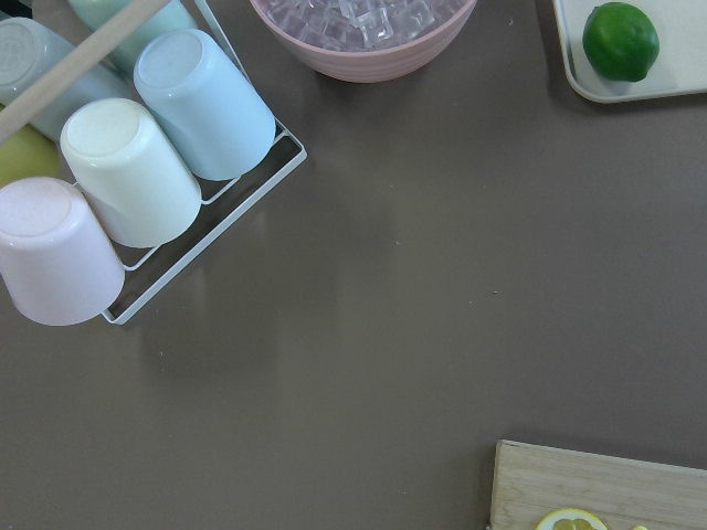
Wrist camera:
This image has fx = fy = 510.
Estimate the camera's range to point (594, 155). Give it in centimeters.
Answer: 43.3 centimeters.
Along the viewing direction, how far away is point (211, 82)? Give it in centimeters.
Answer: 31.0 centimeters.
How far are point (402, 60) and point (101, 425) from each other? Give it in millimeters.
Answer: 381 millimeters.
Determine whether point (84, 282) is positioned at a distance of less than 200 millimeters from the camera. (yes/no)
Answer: No.
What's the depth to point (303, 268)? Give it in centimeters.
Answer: 43.8 centimeters.
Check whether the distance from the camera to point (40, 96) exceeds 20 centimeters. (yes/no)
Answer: Yes.
